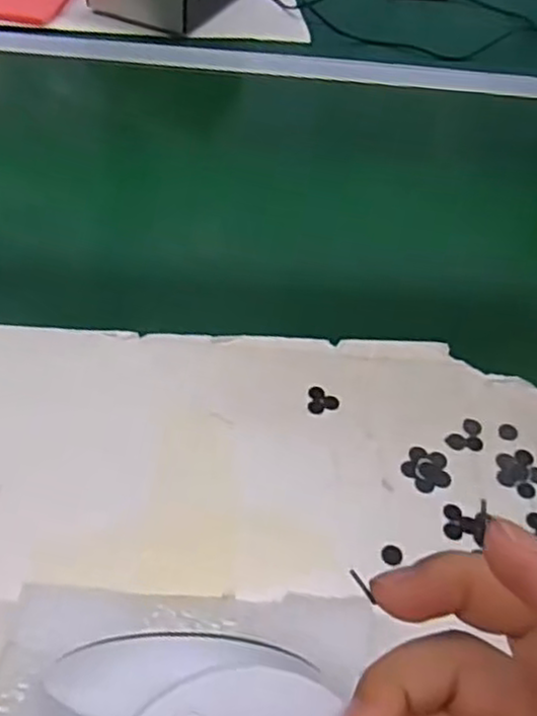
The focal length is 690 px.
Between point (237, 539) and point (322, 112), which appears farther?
point (322, 112)

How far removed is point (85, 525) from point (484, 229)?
3.740ft

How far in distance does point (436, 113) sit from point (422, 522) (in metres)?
1.025

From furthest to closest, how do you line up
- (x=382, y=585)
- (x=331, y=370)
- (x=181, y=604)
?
(x=331, y=370) > (x=181, y=604) > (x=382, y=585)

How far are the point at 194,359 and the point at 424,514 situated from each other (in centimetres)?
15.5

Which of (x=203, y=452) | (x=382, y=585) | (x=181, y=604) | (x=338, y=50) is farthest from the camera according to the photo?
(x=338, y=50)

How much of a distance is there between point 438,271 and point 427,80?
2.142ft

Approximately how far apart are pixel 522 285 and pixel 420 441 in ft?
3.399

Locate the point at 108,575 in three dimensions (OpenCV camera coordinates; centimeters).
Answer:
(-7.5, 10.1, 32.7)

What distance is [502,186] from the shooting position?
1.284 m

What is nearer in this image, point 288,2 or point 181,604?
point 181,604

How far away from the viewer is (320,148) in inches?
49.18

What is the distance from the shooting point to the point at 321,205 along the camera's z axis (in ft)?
4.279

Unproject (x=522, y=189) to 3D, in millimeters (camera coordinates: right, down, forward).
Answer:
(460, -308, 1278)

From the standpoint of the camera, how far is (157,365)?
415mm

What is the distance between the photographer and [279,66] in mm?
744

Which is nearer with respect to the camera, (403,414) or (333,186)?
(403,414)

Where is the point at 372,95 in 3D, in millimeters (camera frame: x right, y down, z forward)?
(183, -463, 1204)

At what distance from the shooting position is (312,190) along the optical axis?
1.290 metres

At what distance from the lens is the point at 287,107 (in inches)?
46.98

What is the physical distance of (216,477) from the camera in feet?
1.226

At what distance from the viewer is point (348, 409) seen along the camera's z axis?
413 millimetres

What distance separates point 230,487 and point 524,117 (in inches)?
42.81
